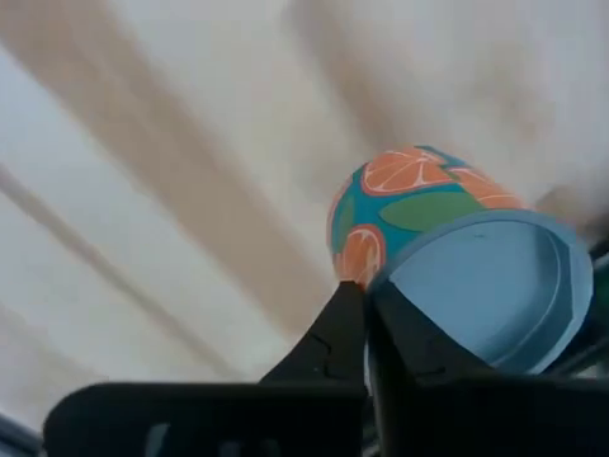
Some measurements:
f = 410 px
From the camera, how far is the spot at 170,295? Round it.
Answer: That's 0.21 meters.
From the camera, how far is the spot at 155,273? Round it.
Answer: That's 0.21 meters.
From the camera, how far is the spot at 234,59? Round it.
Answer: That's 0.17 meters.
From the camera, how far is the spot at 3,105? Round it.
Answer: That's 0.17 meters.
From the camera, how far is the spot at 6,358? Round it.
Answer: That's 0.21 meters.
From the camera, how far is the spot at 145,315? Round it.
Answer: That's 0.21 meters.
